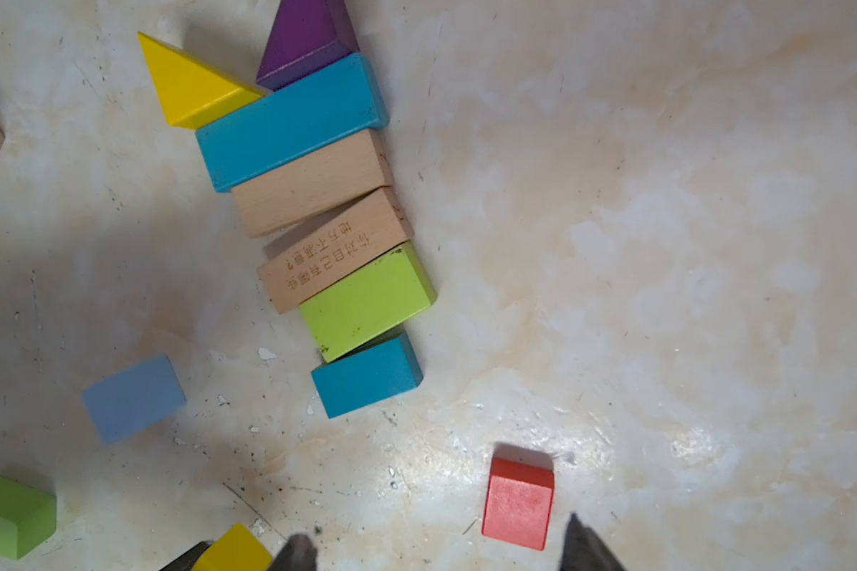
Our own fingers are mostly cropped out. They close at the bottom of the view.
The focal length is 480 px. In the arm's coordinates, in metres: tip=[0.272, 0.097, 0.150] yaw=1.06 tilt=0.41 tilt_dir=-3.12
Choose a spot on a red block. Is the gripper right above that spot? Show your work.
Red block: pixel (520, 486)
Where the gripper would land: (510, 367)
Error right in the picture: about 0.007 m
Error up in the picture: about -0.050 m
Picture right, in the arm's axes = (cos(yaw), sin(yaw)) = (cos(1.06), sin(1.06)) = (0.489, 0.872)
Picture up, in the arm's axes = (-sin(yaw), cos(yaw)) = (-0.872, 0.489)
Move = error right * picture right + error up * picture up = 0.007 * (0.489, 0.872) + (-0.050) * (-0.872, 0.489) = (0.047, -0.018) m
Target = tip + move = (0.272, 0.097) + (0.047, -0.018) = (0.319, 0.079) m
Length of the move = sqrt(0.047^2 + (-0.018)^2) = 0.050 m
Lined up (within 0.02 m)? 0.050 >= 0.02, so no
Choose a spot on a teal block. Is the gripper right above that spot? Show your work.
Teal block: pixel (329, 104)
Where the gripper would land: (510, 367)
Error right in the picture: about -0.081 m
Error up in the picture: about 0.113 m
Picture right, in the arm's axes = (cos(yaw), sin(yaw)) = (cos(1.06), sin(1.06)) = (0.489, 0.872)
Picture up, in the arm's axes = (-sin(yaw), cos(yaw)) = (-0.872, 0.489)
Move = error right * picture right + error up * picture up = -0.081 * (0.489, 0.872) + 0.113 * (-0.872, 0.489) = (-0.138, -0.015) m
Target = tip + move = (0.272, 0.097) + (-0.138, -0.015) = (0.134, 0.082) m
Length of the move = sqrt((-0.138)^2 + (-0.015)^2) = 0.139 m
Lined up (within 0.02 m)? 0.139 >= 0.02, so no
